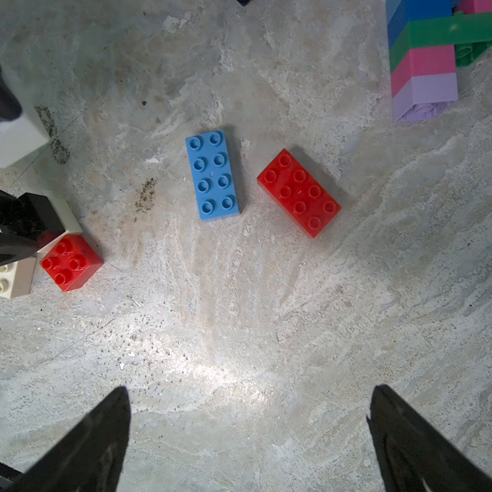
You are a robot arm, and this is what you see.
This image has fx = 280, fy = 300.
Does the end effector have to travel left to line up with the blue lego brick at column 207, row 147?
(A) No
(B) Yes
(B) Yes

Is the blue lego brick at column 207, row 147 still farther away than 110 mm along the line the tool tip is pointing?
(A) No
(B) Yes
(B) Yes

